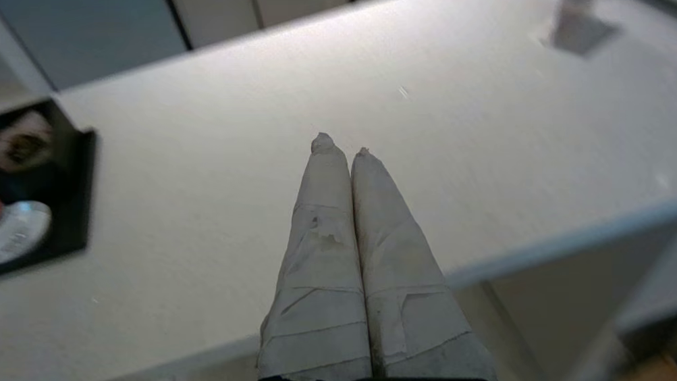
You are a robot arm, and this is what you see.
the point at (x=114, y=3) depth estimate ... 1672 mm
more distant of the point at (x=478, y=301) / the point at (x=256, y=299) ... The point at (x=478, y=301)
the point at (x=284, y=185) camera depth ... 585 mm
